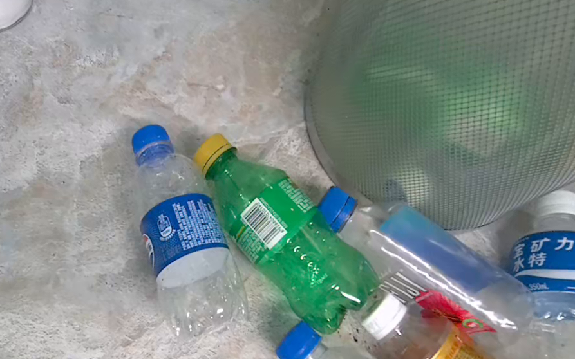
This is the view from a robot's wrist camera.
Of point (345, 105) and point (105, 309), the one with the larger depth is point (345, 105).
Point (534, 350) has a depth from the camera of 37.7 centimeters.
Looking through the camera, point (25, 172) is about 32.2 centimeters away.
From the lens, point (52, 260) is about 29.9 centimeters away.
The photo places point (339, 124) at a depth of 36.6 centimeters.
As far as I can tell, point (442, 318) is 31.8 centimeters from the camera.
